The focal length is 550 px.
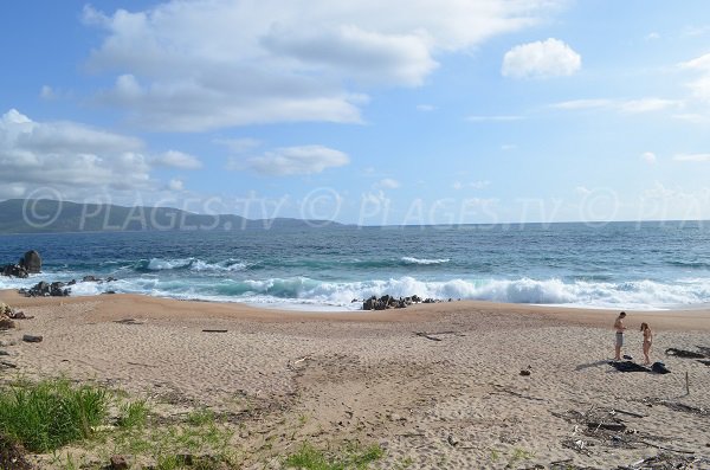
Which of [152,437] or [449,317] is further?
[449,317]

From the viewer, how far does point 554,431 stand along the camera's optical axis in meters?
7.50

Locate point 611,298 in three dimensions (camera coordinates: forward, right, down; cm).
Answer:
(2523, 1182, 295)

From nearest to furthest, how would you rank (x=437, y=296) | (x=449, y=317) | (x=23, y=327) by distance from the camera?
(x=23, y=327), (x=449, y=317), (x=437, y=296)

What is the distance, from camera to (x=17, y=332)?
44.6 ft

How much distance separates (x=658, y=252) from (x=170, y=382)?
1849 inches

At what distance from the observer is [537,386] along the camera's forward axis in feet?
32.9

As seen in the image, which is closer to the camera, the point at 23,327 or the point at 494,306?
the point at 23,327

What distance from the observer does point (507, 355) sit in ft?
41.2

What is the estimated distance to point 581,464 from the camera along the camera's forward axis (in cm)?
623

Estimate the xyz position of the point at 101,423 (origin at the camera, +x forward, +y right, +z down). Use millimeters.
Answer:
(6812, -3162, 2344)

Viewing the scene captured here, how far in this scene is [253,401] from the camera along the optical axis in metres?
8.61

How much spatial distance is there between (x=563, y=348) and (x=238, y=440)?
9.23 m

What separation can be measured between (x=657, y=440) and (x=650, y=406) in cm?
199

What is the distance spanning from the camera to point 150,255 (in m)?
54.4

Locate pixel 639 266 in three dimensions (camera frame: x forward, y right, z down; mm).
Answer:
(37562, 19547, 2194)

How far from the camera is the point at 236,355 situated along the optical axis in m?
11.7

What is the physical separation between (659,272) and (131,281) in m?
32.8

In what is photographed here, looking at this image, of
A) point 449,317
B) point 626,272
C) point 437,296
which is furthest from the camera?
point 626,272

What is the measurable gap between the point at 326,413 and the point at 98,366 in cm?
472

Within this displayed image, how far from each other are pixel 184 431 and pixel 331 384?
3.52 meters

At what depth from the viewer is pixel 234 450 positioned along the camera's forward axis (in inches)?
257

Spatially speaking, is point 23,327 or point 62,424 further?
point 23,327
